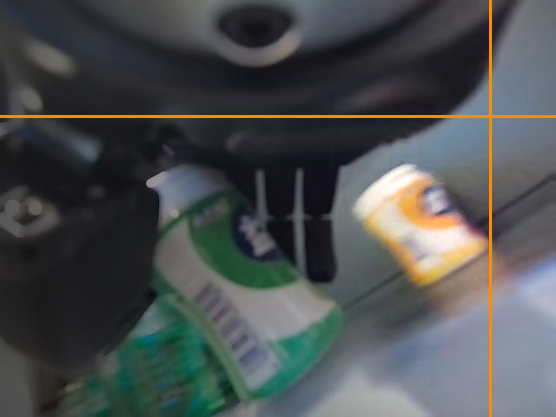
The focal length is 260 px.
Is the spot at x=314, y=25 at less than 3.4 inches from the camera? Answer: yes
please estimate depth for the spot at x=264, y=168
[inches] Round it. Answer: 3 inches
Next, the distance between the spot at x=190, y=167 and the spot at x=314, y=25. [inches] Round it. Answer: 2 inches
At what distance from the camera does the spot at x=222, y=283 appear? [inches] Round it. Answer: 3 inches
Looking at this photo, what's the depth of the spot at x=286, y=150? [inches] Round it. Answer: 3 inches
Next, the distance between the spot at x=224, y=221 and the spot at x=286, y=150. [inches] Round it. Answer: 1 inch
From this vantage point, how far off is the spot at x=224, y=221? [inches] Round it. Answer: 3 inches
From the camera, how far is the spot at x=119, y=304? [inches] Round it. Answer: 3 inches
